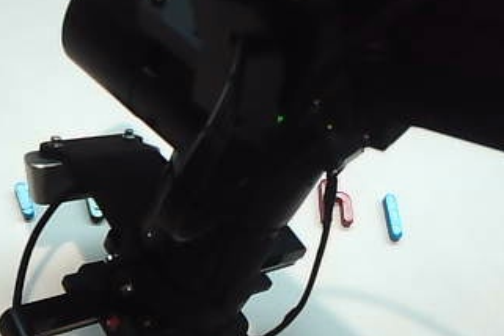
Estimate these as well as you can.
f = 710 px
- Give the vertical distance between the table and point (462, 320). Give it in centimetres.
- 0.0 cm
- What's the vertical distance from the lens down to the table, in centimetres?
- 39.9 cm
